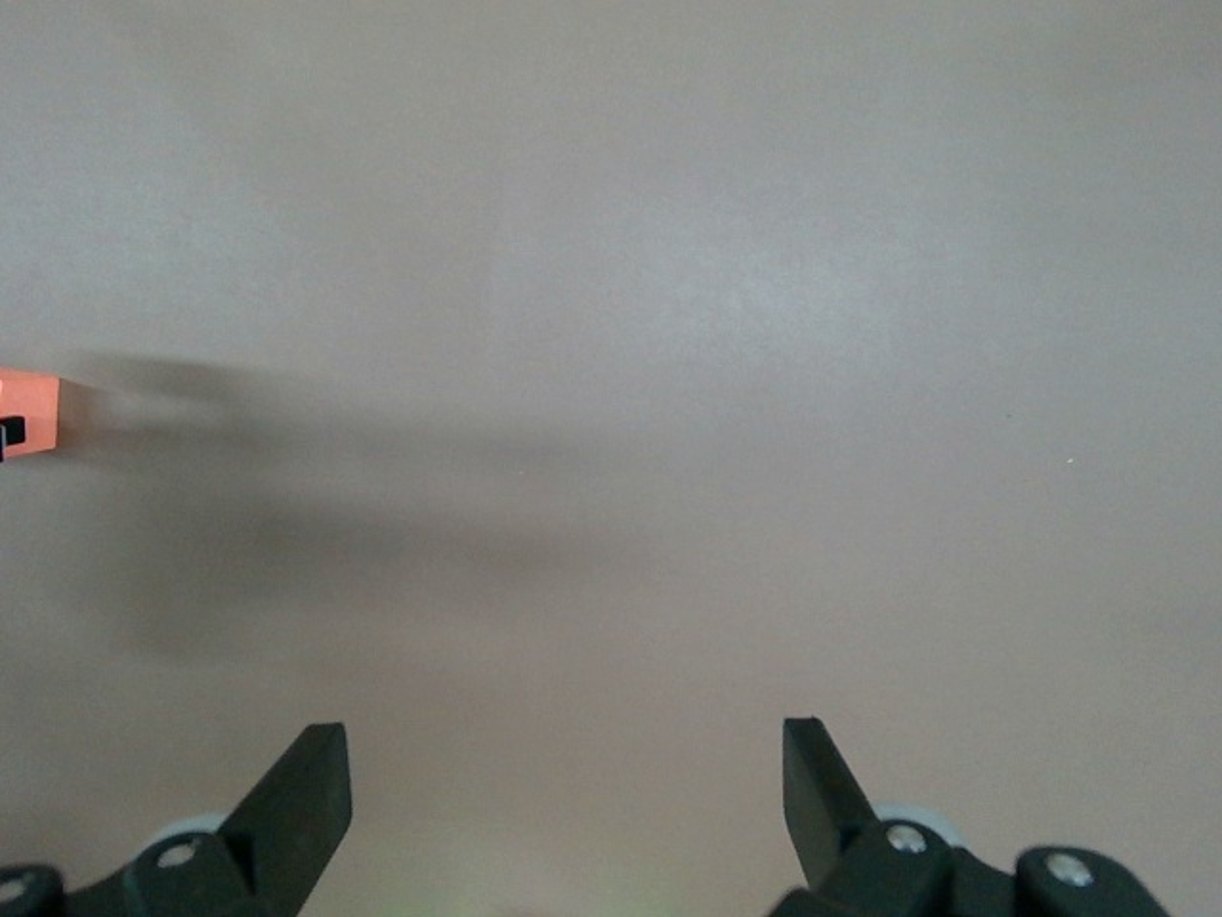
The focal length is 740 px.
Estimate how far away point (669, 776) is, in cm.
67.3
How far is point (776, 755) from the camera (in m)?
0.666
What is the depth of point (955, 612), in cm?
64.1
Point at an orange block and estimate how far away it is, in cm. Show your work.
Location: (25, 417)
Endpoints: (30, 373), (30, 453)
Apparent span = 453 - 373 = 80 px
Physical span ≈ 6.6 cm
Distance from the camera = focal length · physical span / apparent span = 740 · 6.6 / 80 = 61.0 cm
